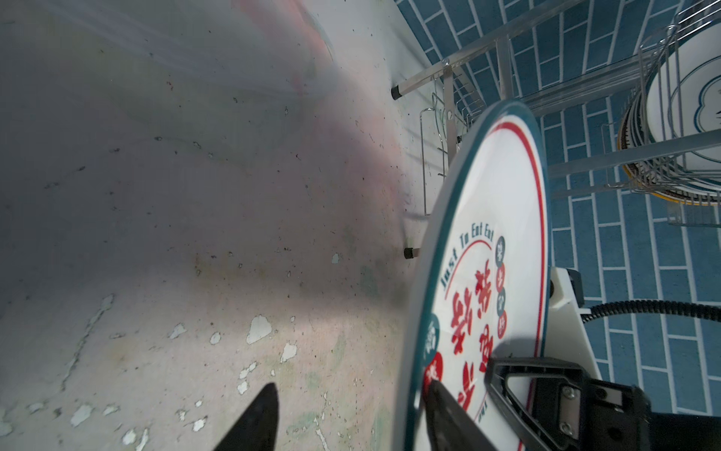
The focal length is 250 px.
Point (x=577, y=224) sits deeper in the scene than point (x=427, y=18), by 4.8 in.
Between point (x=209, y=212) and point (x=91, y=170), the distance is 2.2 in.
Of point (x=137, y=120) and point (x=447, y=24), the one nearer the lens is point (x=137, y=120).
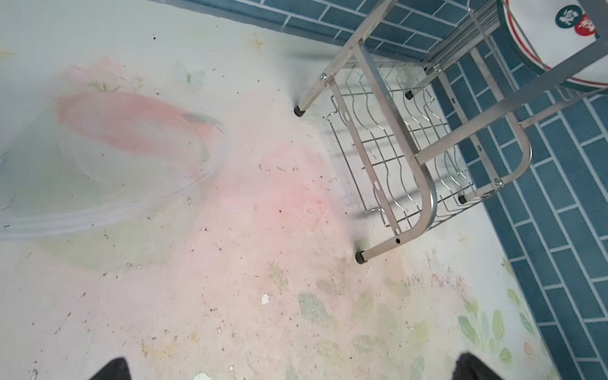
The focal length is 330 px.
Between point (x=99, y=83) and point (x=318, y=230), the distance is 12.2 in.
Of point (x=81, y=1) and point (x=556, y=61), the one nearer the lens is point (x=556, y=61).
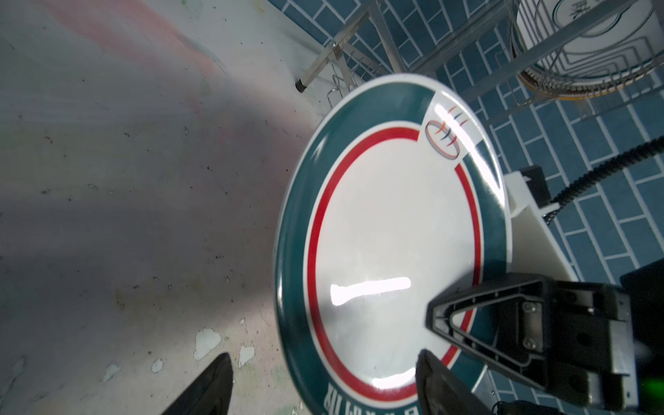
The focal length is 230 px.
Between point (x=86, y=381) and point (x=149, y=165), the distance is 5.3 in.
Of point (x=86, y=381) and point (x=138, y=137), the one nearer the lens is point (x=86, y=381).
